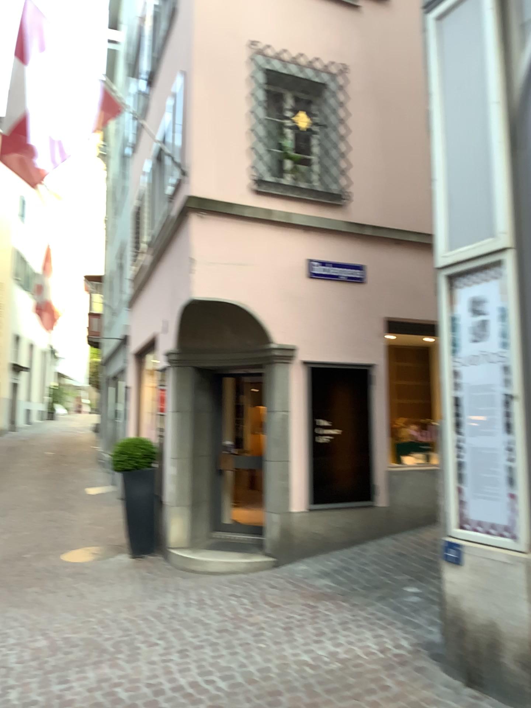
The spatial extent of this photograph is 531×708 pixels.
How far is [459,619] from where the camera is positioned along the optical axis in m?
3.26

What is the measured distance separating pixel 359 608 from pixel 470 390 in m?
2.06

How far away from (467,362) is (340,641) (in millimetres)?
1979

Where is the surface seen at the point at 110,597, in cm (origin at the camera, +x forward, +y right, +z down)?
(482, -127, 207)

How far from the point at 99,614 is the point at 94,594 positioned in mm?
500

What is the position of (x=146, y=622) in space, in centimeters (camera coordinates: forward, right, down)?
(425, -85, 200)

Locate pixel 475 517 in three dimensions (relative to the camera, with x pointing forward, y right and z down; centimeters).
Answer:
(331, 119, 96)

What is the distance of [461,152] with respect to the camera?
11.4 feet

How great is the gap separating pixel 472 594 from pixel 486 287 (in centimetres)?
170

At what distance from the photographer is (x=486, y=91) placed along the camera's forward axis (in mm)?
3354

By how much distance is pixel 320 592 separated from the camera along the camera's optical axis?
4.85 meters

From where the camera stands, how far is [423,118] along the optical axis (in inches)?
190

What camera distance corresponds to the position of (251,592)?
491cm

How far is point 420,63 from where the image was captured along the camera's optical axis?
15.0 ft

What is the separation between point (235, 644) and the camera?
12.5 feet

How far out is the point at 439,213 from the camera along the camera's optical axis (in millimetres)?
3527
